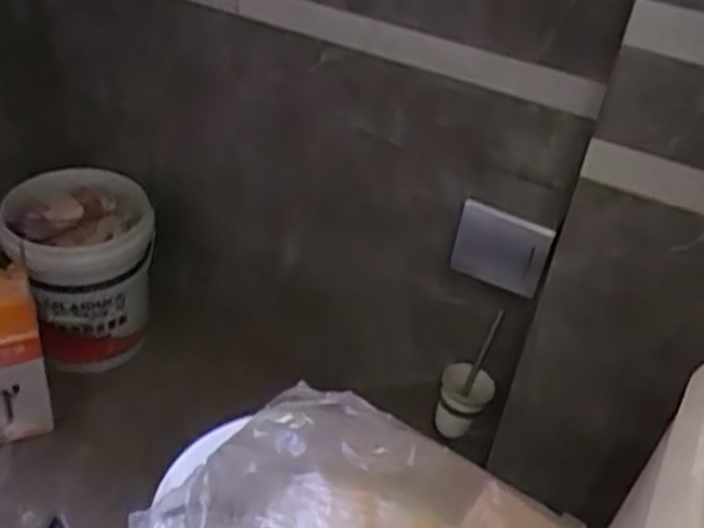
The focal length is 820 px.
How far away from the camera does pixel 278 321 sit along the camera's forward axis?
1874 millimetres

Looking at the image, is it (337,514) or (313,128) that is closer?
(337,514)

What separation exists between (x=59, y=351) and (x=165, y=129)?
53.9 centimetres

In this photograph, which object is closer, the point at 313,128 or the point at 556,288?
the point at 556,288

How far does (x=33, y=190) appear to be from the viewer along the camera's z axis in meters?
1.750

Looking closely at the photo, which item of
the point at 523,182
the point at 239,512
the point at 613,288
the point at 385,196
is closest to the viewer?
the point at 239,512

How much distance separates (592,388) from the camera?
4.509ft

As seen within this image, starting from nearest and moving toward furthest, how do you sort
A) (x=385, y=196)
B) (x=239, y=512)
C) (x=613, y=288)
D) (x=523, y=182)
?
(x=239, y=512) → (x=613, y=288) → (x=523, y=182) → (x=385, y=196)

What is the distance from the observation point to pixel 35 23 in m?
1.652

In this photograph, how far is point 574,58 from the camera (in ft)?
4.049

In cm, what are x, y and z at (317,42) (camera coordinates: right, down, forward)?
(-6.2, -39.8, 147.9)

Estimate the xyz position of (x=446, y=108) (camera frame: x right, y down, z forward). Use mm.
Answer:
(159, -261, 1385)

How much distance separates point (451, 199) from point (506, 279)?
0.192 metres

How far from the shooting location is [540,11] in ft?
4.008

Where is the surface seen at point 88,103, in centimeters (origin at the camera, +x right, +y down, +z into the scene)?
(-55.8, -34.0, 173.3)

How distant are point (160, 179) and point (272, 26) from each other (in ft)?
1.555

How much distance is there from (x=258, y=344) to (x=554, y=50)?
0.972m

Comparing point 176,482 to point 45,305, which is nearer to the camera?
point 176,482

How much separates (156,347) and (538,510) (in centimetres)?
108.7

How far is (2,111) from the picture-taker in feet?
5.585

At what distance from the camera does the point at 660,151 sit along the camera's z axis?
3.532 feet

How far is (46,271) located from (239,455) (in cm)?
77.4

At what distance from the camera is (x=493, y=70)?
130.6cm
